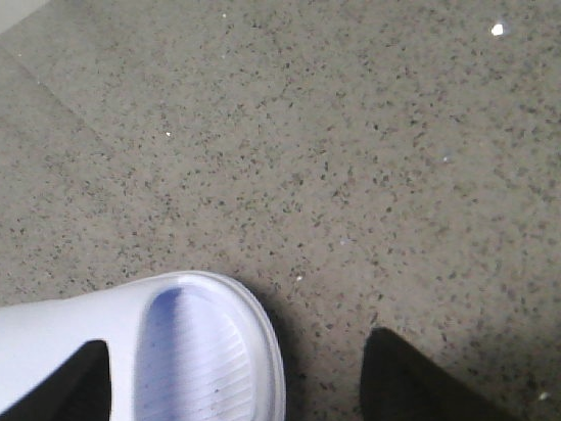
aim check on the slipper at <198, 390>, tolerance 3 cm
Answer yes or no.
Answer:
no
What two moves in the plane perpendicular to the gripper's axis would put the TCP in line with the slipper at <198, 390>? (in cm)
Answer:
left 1.5 cm, down 5.3 cm
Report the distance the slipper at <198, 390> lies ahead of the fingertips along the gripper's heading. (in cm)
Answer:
6.1 cm
